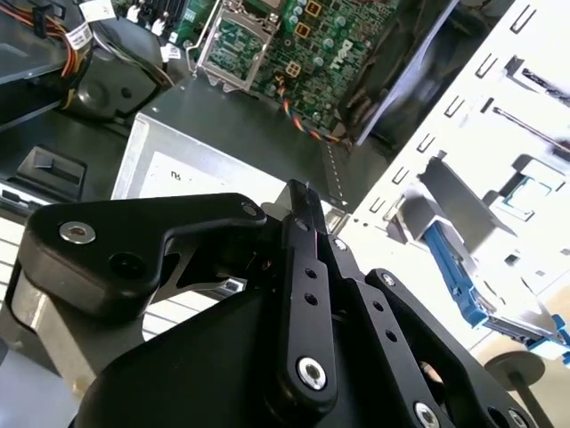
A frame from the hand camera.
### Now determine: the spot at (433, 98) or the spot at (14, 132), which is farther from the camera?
I think the spot at (14, 132).

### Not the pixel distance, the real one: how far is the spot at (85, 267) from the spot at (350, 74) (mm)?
I get 304mm.

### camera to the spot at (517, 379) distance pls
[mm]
Around 1884mm.

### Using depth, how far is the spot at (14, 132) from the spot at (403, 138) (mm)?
I'd say 302mm.

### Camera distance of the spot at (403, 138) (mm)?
196mm, roughly.

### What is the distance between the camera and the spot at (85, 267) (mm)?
65mm or so.

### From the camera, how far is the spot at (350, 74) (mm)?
About 319mm from the camera.

